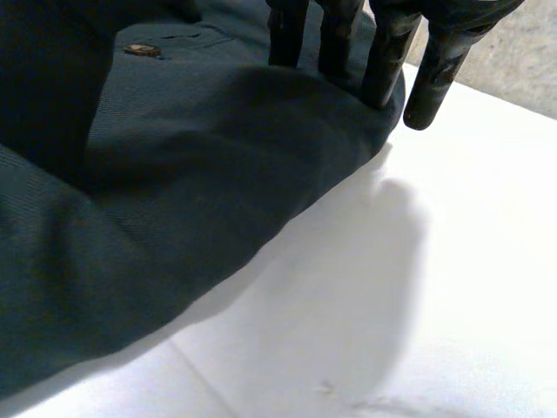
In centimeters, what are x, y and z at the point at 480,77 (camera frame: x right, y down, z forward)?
(29.2, -18.3, 48.3)

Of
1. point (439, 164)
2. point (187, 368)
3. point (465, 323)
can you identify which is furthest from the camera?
point (439, 164)

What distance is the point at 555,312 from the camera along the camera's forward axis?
0.229 metres

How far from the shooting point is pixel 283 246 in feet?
0.774

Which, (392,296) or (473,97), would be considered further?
(473,97)

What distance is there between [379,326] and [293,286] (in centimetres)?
5.7

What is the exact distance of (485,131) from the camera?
14.45 inches

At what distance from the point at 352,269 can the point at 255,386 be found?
9.6 centimetres

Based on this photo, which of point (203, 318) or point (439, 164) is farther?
point (439, 164)

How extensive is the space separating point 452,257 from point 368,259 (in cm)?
6.5

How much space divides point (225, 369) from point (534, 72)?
1.701ft

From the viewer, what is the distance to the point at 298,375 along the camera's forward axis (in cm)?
18.5

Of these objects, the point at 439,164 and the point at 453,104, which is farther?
the point at 453,104

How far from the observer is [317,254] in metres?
0.235

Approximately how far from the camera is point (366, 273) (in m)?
0.231

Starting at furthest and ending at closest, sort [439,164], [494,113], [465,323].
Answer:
1. [494,113]
2. [439,164]
3. [465,323]

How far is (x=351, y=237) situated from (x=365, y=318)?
6.0cm

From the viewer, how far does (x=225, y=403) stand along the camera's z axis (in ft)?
0.565

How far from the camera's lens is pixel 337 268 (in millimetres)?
230

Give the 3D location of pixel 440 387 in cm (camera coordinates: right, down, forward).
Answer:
(9.2, 10.1, 18.9)

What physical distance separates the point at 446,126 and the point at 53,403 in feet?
1.299

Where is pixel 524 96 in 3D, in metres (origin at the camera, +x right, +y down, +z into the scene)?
(0.336, -0.148, 0.458)

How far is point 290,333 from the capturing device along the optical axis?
19.9 centimetres
